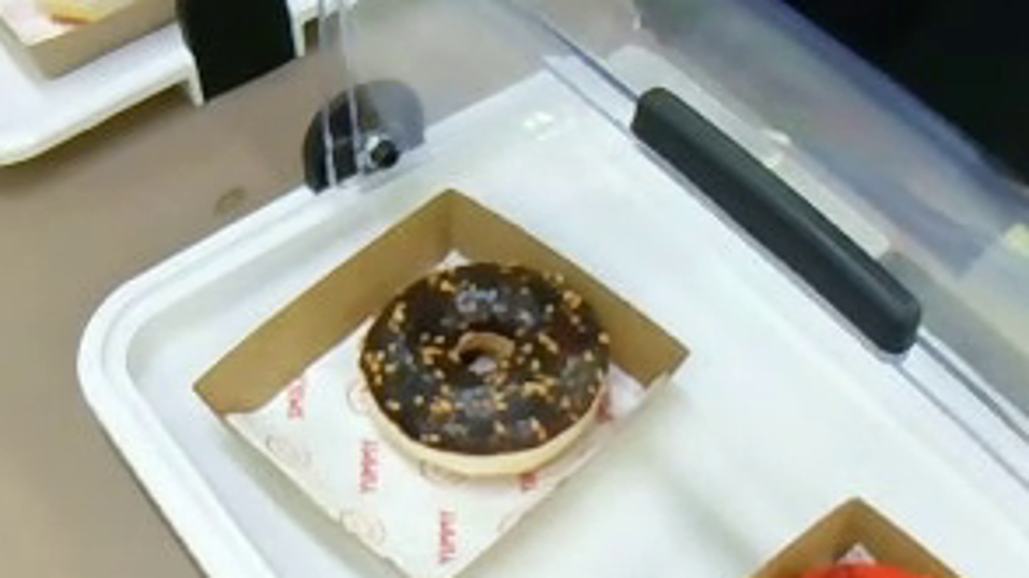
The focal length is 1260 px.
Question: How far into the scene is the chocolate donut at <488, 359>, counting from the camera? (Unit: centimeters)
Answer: around 47.8 centimeters

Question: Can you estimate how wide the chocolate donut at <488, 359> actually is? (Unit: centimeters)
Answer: around 9.3 centimeters

